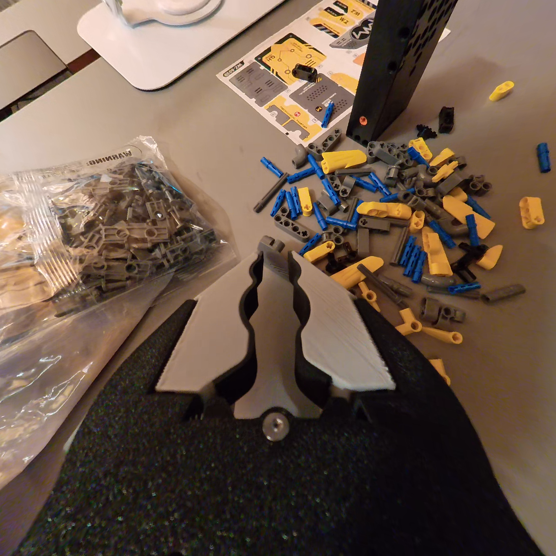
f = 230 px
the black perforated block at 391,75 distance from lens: 0.145 metres
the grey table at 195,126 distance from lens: 0.221 metres
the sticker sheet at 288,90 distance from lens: 0.223 metres
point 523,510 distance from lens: 0.127 metres
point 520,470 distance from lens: 0.132 metres
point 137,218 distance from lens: 0.157 metres
